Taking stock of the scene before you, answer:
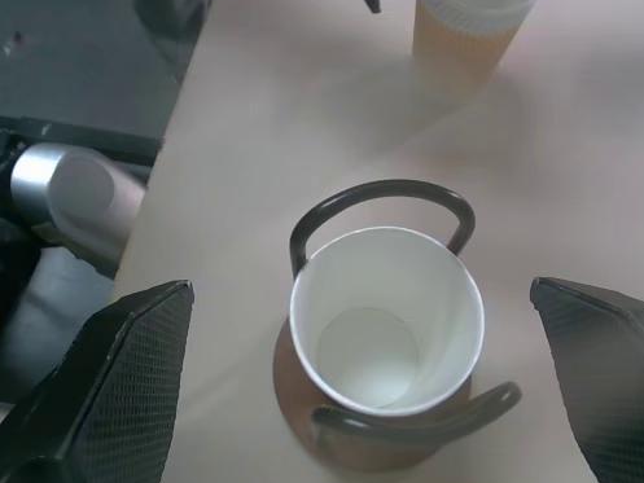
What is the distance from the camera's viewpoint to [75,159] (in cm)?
45.0

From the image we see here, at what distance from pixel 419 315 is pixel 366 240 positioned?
0.069 metres

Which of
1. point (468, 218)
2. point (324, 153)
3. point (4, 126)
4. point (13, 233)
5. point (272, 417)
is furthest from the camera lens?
point (4, 126)

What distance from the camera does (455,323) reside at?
218 millimetres

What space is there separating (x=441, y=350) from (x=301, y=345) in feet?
0.250

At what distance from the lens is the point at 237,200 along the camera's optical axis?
0.318 meters

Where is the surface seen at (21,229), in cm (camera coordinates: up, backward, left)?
(1.0, -42.9, 25.6)

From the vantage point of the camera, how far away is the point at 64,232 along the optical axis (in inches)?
17.36

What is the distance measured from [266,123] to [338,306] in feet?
0.466

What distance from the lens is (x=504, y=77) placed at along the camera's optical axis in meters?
0.357

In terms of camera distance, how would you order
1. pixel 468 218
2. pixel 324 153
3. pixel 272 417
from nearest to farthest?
pixel 468 218
pixel 272 417
pixel 324 153

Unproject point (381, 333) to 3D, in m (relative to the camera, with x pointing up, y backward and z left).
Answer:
(-0.050, -0.279, -0.032)

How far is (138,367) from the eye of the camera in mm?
74

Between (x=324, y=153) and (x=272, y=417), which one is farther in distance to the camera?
(x=324, y=153)

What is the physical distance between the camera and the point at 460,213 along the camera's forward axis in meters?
0.198

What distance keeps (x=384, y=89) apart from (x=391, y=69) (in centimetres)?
2.0

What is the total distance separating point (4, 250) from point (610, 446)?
17.56 inches

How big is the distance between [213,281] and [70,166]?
0.234 meters

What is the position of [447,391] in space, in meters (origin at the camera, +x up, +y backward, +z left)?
(-0.054, -0.184, -0.045)

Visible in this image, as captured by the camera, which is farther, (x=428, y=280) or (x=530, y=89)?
(x=530, y=89)

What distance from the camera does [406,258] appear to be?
0.223m

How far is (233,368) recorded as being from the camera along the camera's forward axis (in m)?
0.274

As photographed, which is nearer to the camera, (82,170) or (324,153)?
(324,153)
